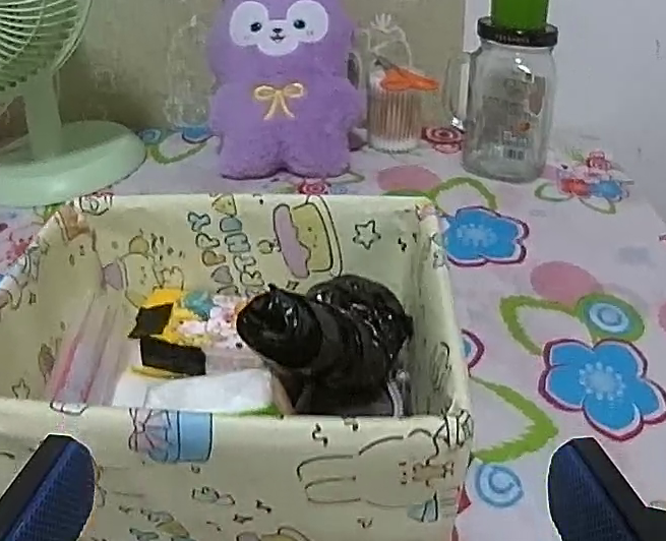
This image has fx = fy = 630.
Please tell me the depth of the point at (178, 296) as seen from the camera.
Approximately 323 millimetres.
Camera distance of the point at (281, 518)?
I'd estimate 212 millimetres.
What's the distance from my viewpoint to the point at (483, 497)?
That's 276 millimetres.
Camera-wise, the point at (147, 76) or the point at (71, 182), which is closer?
The point at (71, 182) is closer.
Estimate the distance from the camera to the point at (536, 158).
Depth: 541 millimetres.
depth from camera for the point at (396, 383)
281 millimetres from the camera.
